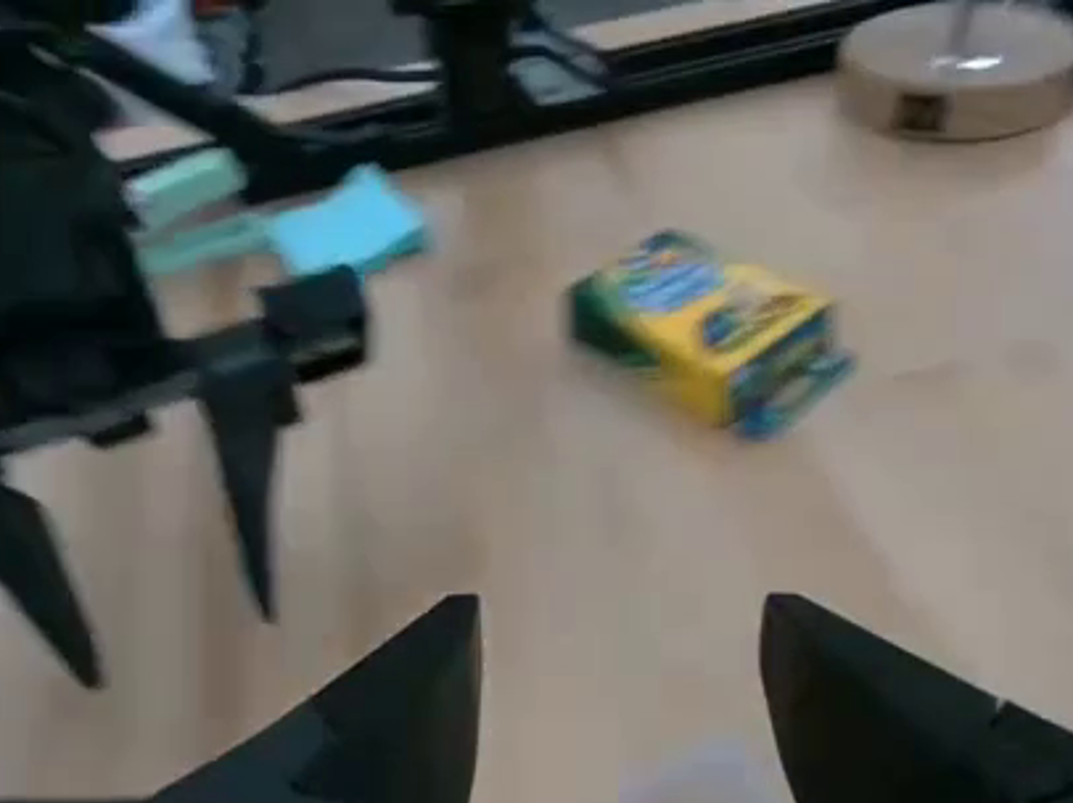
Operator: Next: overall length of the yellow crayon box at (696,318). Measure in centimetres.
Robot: 11.9
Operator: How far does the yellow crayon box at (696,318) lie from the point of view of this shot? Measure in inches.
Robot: 14.6
